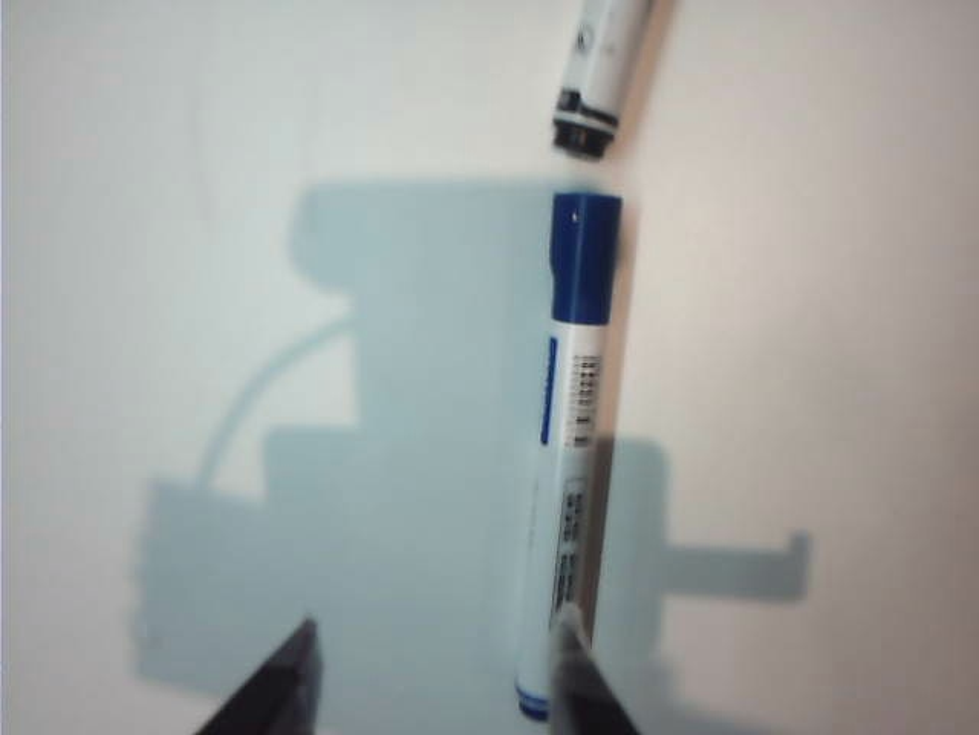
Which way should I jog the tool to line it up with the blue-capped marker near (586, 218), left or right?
For the blue-capped marker near (586, 218), it's right.
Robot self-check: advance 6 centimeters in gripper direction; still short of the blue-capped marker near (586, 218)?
Yes.
